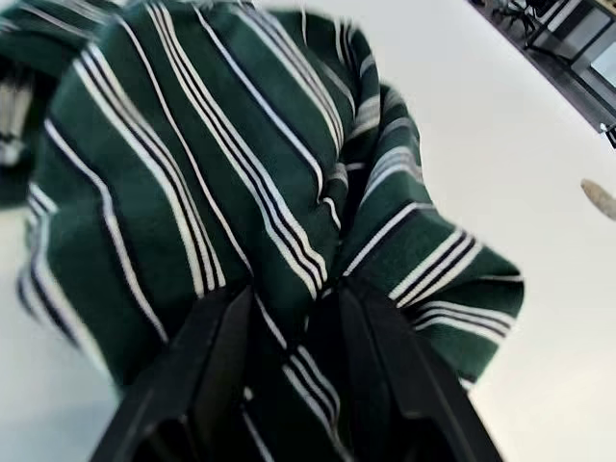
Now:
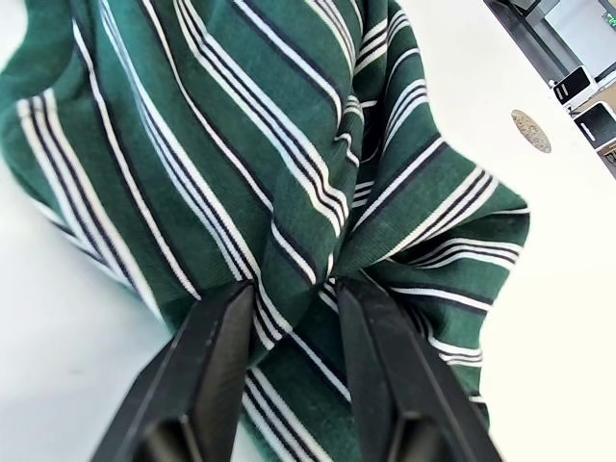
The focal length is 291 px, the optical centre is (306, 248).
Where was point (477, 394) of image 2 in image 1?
out of view
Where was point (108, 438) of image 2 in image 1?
on the gripper
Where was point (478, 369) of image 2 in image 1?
out of view
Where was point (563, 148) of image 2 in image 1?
out of view
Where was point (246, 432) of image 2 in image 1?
out of view
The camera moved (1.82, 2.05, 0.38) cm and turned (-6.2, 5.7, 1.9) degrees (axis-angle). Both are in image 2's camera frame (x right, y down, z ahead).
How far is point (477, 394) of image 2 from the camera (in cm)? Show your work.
Match in image 1: out of view, so can't triangulate
Depth by eye: about 10.6 cm
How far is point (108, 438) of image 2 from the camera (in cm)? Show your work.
Match in image 1: it moves with the camera, so can't triangulate
Depth by eye: about 5.1 cm
